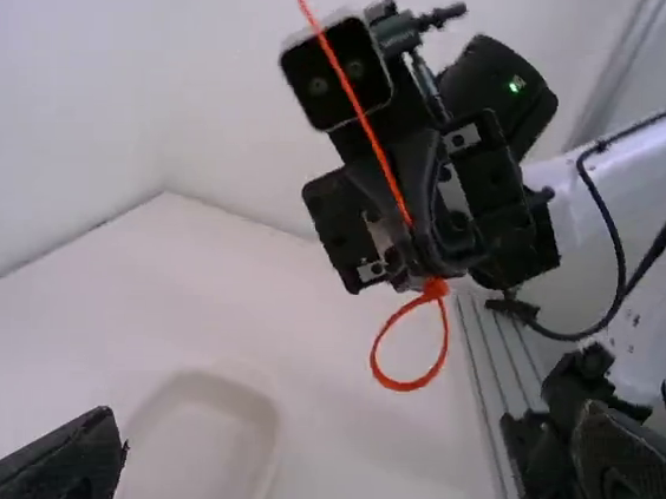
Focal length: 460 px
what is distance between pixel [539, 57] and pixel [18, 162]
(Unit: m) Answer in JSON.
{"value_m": 0.864}
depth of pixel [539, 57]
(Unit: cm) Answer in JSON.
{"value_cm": 85.3}
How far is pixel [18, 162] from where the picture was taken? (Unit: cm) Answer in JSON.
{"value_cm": 60.0}
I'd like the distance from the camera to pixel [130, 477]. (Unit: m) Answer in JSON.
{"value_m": 0.406}
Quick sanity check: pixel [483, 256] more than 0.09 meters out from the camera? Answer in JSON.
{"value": true}
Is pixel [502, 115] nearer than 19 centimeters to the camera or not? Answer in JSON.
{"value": false}
